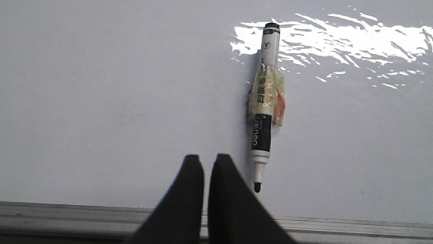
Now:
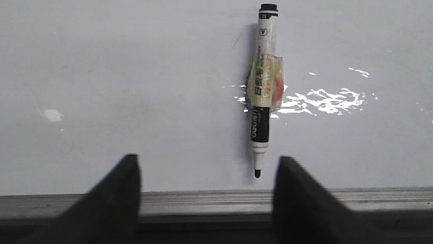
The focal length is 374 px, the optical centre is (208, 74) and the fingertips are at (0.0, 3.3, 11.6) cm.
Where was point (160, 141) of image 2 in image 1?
[156, 151]
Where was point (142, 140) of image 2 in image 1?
[137, 148]
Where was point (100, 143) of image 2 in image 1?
[91, 149]
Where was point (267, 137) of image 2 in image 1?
[268, 147]
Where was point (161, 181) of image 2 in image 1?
[151, 196]
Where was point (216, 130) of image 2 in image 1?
[214, 144]
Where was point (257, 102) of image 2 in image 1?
[259, 109]
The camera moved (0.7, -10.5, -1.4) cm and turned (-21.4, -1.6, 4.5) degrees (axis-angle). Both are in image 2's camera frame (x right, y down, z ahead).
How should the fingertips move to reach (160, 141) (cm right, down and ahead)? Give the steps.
In image 1: (156, 151)
Lens distortion: small
Without the rotation = (156, 151) rotated by (21.4, 1.6, -4.5) degrees = (168, 13)
Parallax in y = 13 − 141 = -128 px
Pixels from centre = 13 − 74 = -61 px
Depth = (focal length × move down − pixels from centre × move ahead) / parallax = (374 × (-10.5) − (-61) × (-1.4)) / (-128) = (-3927 − 85.4) / (-128) = -4012.4 / (-128) = 31.3 cm
Right of the camera = (x − centre x) × depth / focal length = (160 − 208) × 31.3 / 374 = -4.0 cm
Down from the camera = (y − centre y) × depth / focal length = (141 − 74) × 31.3 / 374 = 5.6 cm
From the fingertips = (right, down, depth) − fingertips = (-4.0, 5.6, 31.3) − (0.0, 3.3, 11.6) = (-4.0, 2.3, 19.7) cm
Is that point where the fingertips would close? no
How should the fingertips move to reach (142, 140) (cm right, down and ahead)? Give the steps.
In image 1: (137, 148)
Lens distortion: small
Without the rotation = (137, 148) rotated by (21.4, 1.6, -4.5) degrees = (149, 12)
Parallax in y = 12 − 140 = -128 px
Pixels from centre = 12 − 74 = -62 px
Depth = (focal length × move down − pixels from centre × move ahead) / parallax = (374 × (-10.5) − (-62) × (-1.4)) / (-128) = (-3927 − 86.8) / (-128) = -4013.8 / (-128) = 31.4 cm
Right of the camera = (x − centre x) × depth / focal length = (142 − 208) × 31.4 / 374 = -5.5 cm
Down from the camera = (y − centre y) × depth / focal length = (140 − 74) × 31.4 / 374 = 5.5 cm
From the fingertips = (right, down, depth) − fingertips = (-5.5, 5.5, 31.4) − (0.0, 3.3, 11.6) = (-5.5, 2.2, 19.8) cm
Is that point where the fingertips would close? no
